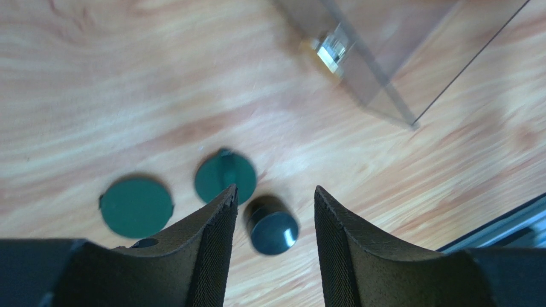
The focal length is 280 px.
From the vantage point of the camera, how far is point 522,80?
31.6 cm

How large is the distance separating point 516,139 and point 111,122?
1.476ft

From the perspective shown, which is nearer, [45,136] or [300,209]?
[45,136]

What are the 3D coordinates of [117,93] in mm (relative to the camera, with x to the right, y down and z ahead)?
(-111, -44, 192)

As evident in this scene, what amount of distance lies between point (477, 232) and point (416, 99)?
249 mm

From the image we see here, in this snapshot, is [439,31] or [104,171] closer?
[104,171]

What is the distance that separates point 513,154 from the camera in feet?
1.17

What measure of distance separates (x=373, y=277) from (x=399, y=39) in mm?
247

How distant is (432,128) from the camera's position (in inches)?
11.70

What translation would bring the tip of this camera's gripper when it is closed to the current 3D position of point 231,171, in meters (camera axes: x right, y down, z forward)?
(-0.037, -0.006, 0.080)

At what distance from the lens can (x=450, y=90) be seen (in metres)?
0.29

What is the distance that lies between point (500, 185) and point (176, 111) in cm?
41.8

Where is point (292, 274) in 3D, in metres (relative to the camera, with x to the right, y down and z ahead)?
(0.017, 0.130, 0.304)

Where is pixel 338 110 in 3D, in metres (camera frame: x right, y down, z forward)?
(0.056, -0.042, 0.252)

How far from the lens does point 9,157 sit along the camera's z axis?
185mm

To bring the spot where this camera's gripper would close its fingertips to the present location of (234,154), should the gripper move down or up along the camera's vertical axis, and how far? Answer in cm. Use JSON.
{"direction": "up", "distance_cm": 2.0}

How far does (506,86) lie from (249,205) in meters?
0.32

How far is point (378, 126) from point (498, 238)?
309 millimetres

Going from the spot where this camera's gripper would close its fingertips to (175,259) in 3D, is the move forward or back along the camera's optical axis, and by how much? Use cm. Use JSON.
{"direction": "back", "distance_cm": 9.0}

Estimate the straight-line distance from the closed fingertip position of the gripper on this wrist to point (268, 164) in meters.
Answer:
0.10

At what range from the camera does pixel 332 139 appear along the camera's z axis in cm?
26.1

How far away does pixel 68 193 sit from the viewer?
0.20 meters

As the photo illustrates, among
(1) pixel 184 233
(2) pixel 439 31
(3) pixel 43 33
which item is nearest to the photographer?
(1) pixel 184 233

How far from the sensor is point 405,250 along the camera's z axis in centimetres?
6.8

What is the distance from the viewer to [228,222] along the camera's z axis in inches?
4.72

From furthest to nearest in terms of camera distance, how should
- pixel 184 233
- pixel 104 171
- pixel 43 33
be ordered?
pixel 104 171, pixel 43 33, pixel 184 233

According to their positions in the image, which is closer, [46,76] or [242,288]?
[46,76]
